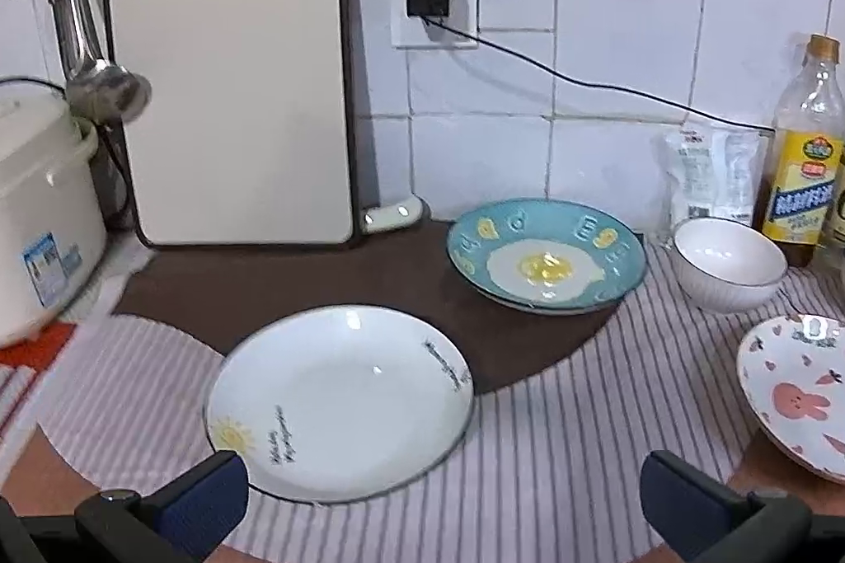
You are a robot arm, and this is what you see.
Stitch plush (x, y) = Not in the image
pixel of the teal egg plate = (546, 258)
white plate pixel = (340, 415)
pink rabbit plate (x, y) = (839, 402)
